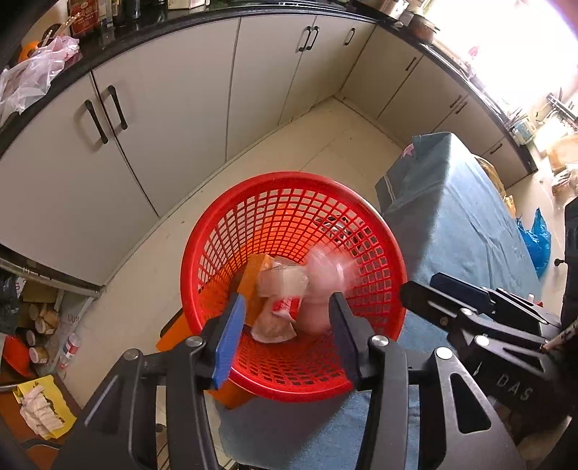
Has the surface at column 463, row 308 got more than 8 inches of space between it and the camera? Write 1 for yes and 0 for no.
0
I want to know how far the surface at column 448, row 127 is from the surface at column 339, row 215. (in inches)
59 inches
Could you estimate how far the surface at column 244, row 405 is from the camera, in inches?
9 inches
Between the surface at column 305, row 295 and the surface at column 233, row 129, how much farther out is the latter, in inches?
20 inches
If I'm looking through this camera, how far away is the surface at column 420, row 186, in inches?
14 inches
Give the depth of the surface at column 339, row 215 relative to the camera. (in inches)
9 inches
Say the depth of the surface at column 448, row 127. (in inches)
42 inches
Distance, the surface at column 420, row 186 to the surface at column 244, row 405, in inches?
18 inches
